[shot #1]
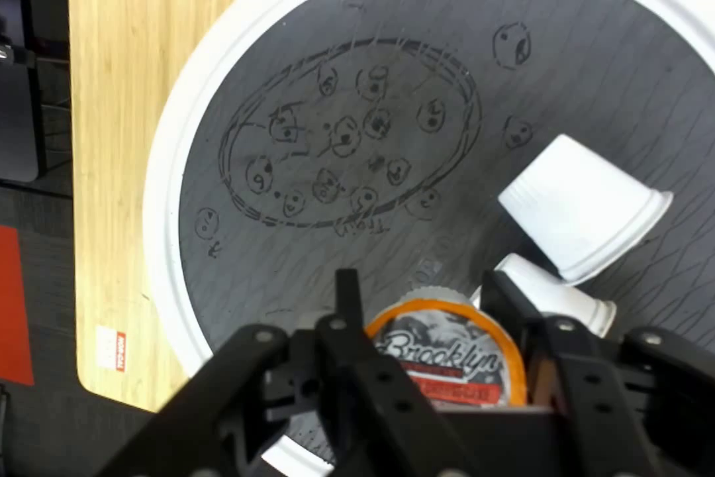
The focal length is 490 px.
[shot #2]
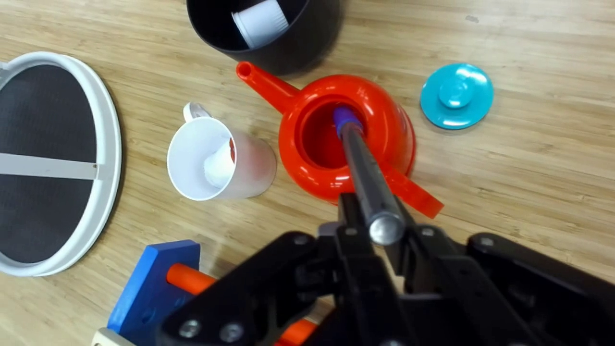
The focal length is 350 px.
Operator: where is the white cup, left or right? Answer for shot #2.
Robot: Left.
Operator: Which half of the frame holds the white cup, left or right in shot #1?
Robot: Right.
